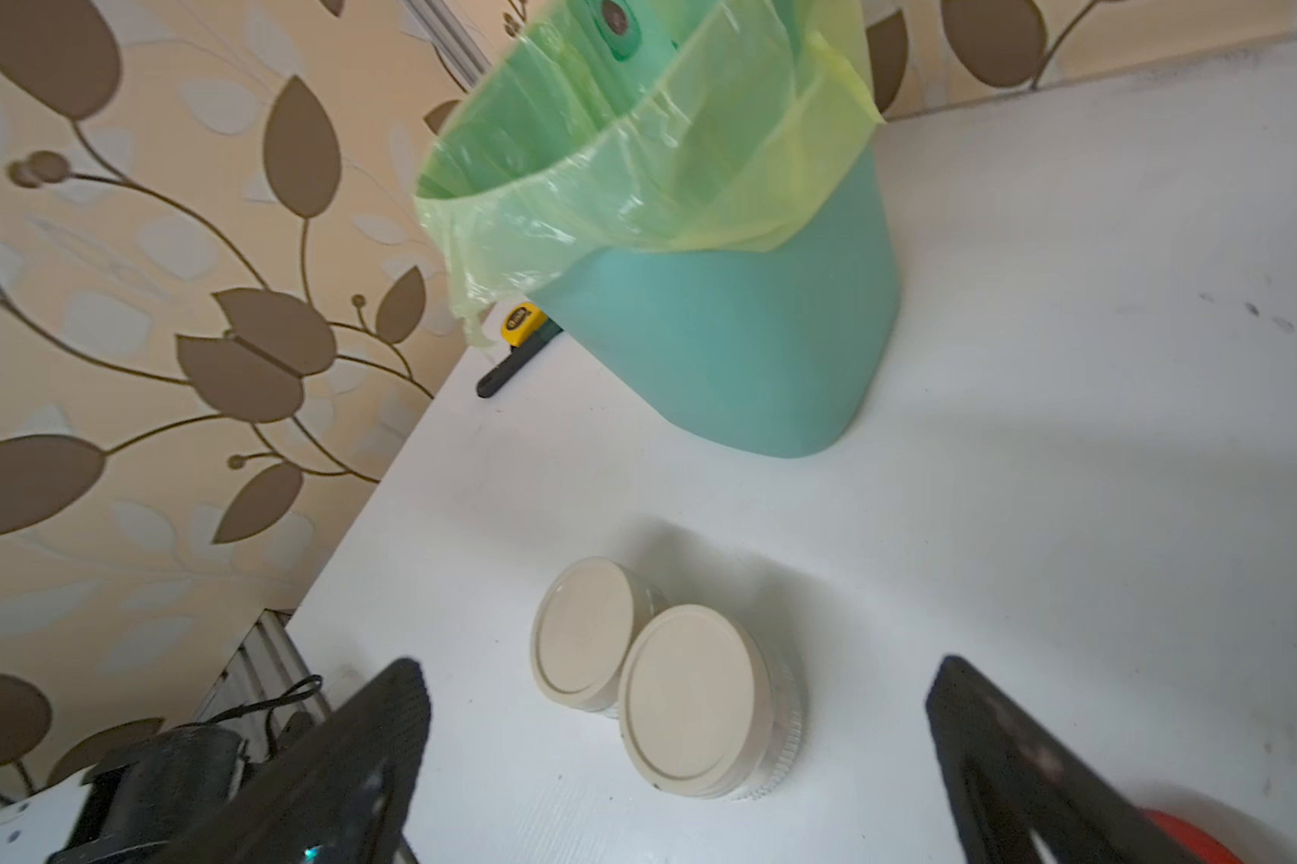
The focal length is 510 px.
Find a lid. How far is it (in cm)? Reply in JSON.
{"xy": [695, 713], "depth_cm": 25.8}
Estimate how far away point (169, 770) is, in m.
0.367
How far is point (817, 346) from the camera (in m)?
0.304
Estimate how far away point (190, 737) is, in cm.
38.7
